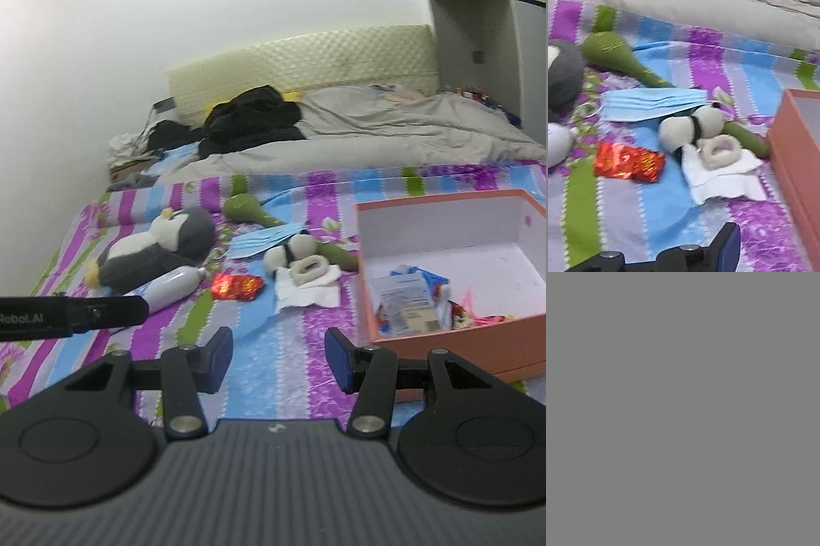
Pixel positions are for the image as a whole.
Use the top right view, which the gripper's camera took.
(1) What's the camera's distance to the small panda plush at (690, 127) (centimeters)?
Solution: The depth is 55.9 centimeters.
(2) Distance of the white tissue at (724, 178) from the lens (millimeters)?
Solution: It's about 514 millimeters away.
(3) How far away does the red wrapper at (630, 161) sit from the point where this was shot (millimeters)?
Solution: Depth: 532 millimeters.
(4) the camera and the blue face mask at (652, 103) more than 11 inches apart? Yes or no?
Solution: Yes.
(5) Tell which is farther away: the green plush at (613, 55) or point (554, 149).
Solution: The green plush at (613, 55), it's more distant.
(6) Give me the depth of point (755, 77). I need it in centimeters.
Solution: Roughly 78.6 centimeters from the viewpoint.
